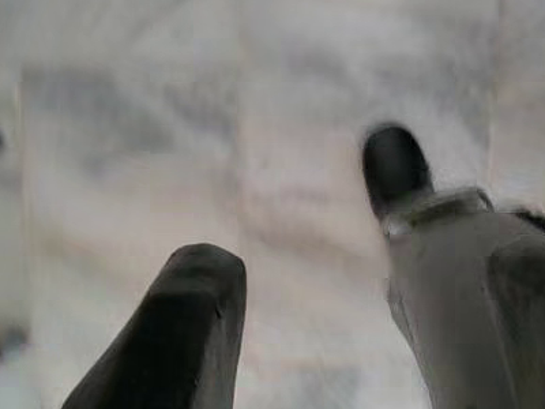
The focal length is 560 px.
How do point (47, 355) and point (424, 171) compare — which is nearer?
point (424, 171)

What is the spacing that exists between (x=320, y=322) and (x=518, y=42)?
0.378 m

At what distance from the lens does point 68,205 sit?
688 mm

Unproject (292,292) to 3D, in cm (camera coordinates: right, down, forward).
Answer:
(2.4, 10.2, 64.7)

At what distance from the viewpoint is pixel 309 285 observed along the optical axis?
64.2 cm

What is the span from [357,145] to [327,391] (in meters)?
0.291

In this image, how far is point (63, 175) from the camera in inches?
26.99

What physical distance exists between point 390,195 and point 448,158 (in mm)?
90

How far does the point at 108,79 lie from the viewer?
664 mm

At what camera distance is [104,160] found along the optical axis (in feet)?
2.211

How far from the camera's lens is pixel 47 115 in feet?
2.240

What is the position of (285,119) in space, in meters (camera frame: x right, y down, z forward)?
(0.016, -0.095, 0.632)

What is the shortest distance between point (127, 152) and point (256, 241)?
7.17 inches

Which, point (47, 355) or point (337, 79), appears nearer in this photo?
point (337, 79)

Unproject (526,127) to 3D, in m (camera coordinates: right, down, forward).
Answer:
(0.277, -0.085, 0.586)

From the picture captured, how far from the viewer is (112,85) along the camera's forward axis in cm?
66.4

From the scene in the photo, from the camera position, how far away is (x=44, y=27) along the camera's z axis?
67.4 cm

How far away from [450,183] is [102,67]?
41.4cm

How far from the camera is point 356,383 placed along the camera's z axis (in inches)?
25.24

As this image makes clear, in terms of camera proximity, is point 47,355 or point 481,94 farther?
point 47,355

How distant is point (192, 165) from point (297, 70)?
0.161m
